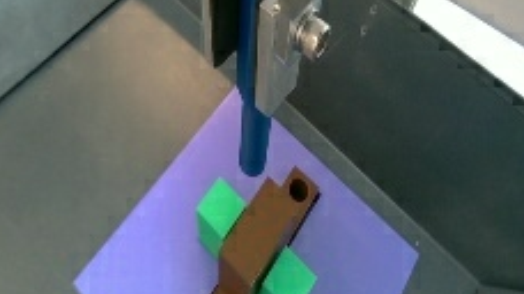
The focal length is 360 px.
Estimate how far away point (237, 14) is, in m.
0.15
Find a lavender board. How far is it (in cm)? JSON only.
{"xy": [145, 285], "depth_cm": 32.2}
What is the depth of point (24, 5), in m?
0.46
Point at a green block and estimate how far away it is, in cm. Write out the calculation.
Pixel: (219, 210)
Endpoints: (202, 240), (231, 189)
Size in the image = sqrt((231 - 202)^2 + (240 - 189)^2) = 59 px
True size ≈ 4.9 cm
Depth = focal length * true size / size in the image = 360 * 4.9 / 59 = 29.9 cm
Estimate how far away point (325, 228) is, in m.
0.35
